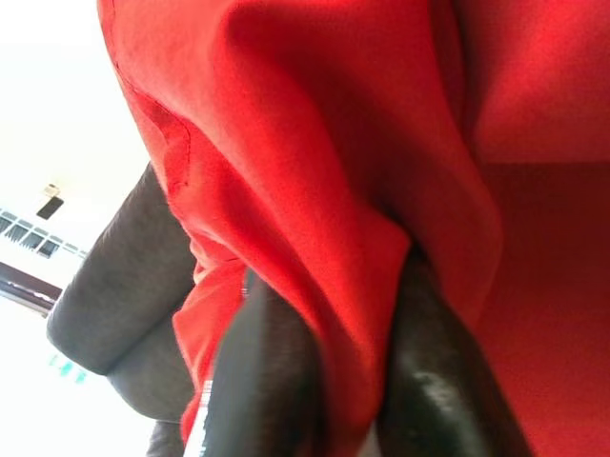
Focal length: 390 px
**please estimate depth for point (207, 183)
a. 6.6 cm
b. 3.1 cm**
a

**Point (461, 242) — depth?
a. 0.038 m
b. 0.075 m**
b

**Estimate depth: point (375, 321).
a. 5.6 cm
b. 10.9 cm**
a

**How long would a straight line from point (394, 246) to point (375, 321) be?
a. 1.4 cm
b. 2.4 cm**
a

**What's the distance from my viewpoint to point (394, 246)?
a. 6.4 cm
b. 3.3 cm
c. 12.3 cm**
a

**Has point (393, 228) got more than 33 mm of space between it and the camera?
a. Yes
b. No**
a

